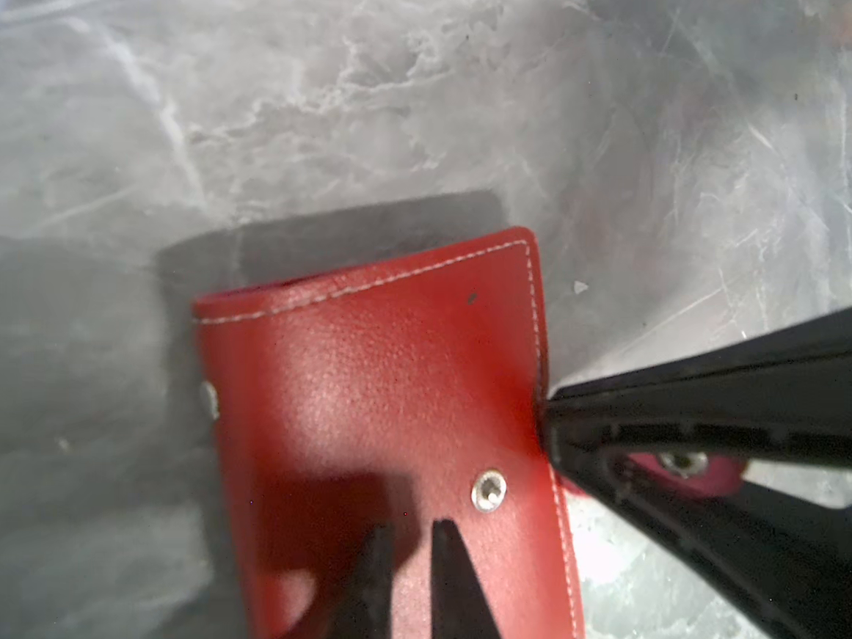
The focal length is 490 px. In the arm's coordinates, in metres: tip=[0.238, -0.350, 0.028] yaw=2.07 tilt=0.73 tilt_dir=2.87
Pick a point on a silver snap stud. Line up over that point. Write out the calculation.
Silver snap stud: at (490, 493)
Where the gripper would land: (366, 507)
Error right in the picture ~ 0.023 m
Error up in the picture ~ 0.004 m
Picture right, in the arm's axes = (cos(yaw), sin(yaw)) = (cos(2.07), sin(2.07)) = (-0.479, 0.878)
Picture up, in the arm's axes = (-sin(yaw), cos(yaw)) = (-0.878, -0.479)
Move = error right * picture right + error up * picture up = 0.023 * (-0.479, 0.878) + 0.004 * (-0.878, -0.479) = (-0.015, 0.018) m
Target = tip + move = (0.238, -0.350) + (-0.015, 0.018) = (0.223, -0.332) m
Distance to move = sqrt((-0.015)**2 + 0.018**2) = 0.023 m
Lined up to begin with (within 0.02 m)? 0.023 >= 0.02, so no
